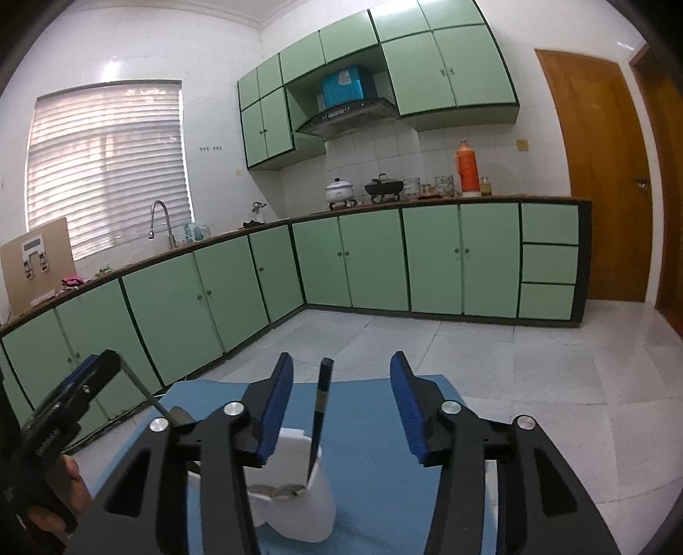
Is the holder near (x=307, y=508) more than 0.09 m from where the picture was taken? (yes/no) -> Yes
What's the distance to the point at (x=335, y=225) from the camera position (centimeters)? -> 185 cm
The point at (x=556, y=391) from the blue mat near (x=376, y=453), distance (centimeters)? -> 107 cm
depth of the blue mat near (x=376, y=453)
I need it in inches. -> 12 in
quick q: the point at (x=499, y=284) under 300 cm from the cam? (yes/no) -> Yes
